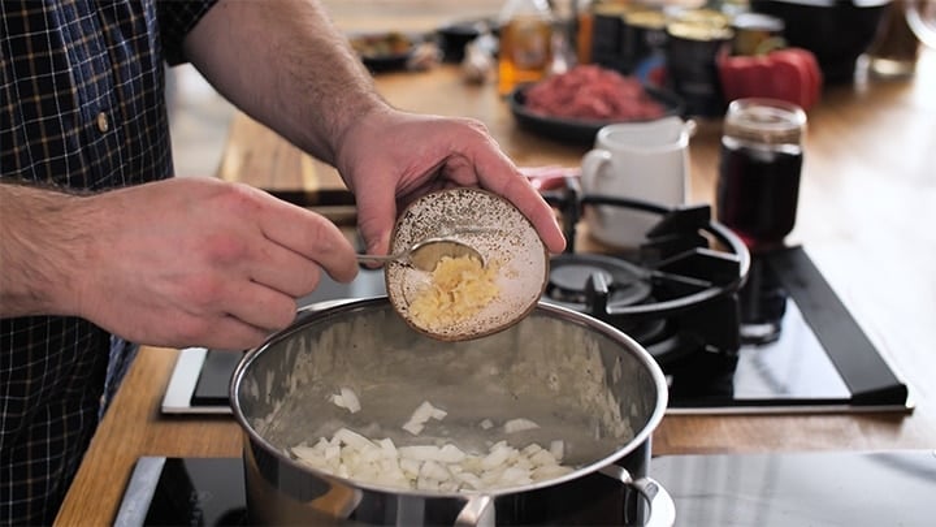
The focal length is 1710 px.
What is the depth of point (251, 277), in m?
1.017
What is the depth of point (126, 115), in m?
1.267
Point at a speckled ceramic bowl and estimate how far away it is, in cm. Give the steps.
Position in the image: (493, 247)
Opposite edges: (394, 232), (545, 283)
Size in the image = √((545 - 394)² + (283 - 232)²) = 159 px
Actual size ≈ 10.3 cm
Depth = focal length × actual size / size in the image = 1710 × 10.3 / 159 = 110.8 cm
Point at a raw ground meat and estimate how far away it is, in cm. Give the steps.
Position in the image: (592, 96)
Opposite edges: (527, 91), (662, 106)
Size in the image = √((662 - 527)² + (106 - 91)²) = 136 px
Actual size ≈ 14.1 cm
Depth = focal length × actual size / size in the image = 1710 × 14.1 / 136 = 177.3 cm
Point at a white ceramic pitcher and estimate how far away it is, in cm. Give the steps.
Position in the image: (636, 176)
Opposite edges: (597, 238), (672, 117)
Size in the image = √((672 - 597)² + (238 - 117)²) = 142 px
Actual size ≈ 12.2 cm
Depth = focal length × actual size / size in the image = 1710 × 12.2 / 142 = 146.9 cm
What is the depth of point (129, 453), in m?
1.147
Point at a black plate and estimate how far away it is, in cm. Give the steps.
Position in the image: (580, 125)
Opposite edges: (518, 122), (684, 108)
Size in the image = √((684 - 518)² + (122 - 108)²) = 167 px
Actual size ≈ 16.9 cm
Depth = focal length × actual size / size in the image = 1710 × 16.9 / 167 = 173.0 cm
